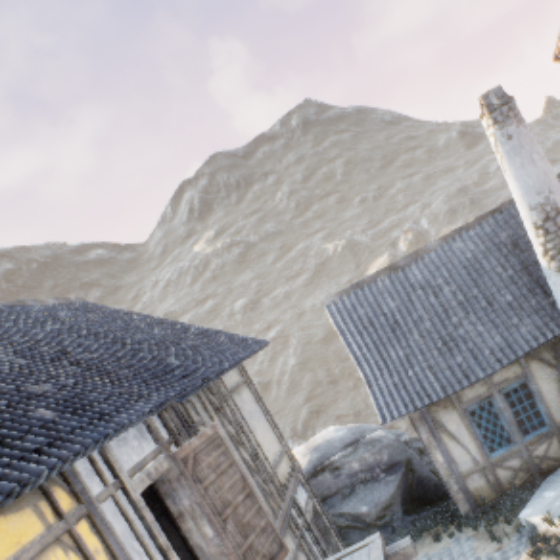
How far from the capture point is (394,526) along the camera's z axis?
566 inches

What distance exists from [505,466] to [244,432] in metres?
6.20

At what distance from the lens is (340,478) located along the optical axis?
15.2 m

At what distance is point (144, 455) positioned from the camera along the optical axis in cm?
720

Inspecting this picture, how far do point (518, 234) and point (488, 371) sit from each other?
3739mm

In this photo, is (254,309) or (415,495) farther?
(254,309)

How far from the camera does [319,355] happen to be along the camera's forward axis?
51897 mm

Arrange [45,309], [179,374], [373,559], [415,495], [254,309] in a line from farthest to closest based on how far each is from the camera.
1. [254,309]
2. [415,495]
3. [45,309]
4. [179,374]
5. [373,559]

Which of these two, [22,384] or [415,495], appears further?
[415,495]

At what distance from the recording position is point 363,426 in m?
17.0

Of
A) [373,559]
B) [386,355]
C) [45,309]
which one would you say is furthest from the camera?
[386,355]

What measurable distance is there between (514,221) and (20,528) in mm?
13101

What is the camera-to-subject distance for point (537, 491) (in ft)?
39.9

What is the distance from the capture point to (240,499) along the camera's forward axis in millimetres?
8261

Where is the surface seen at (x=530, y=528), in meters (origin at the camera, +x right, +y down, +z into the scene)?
(5.08, 5.02, 11.28)

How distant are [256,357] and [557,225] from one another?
155 feet

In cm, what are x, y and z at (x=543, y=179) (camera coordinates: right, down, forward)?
(523, -193, 1201)

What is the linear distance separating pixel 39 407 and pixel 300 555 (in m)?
6.47

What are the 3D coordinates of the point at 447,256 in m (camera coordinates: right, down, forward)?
(4.18, -0.53, 15.01)

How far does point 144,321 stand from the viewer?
46.8 ft

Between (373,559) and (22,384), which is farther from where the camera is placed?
(373,559)

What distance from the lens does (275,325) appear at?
63667mm

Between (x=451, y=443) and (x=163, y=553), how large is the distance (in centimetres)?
872
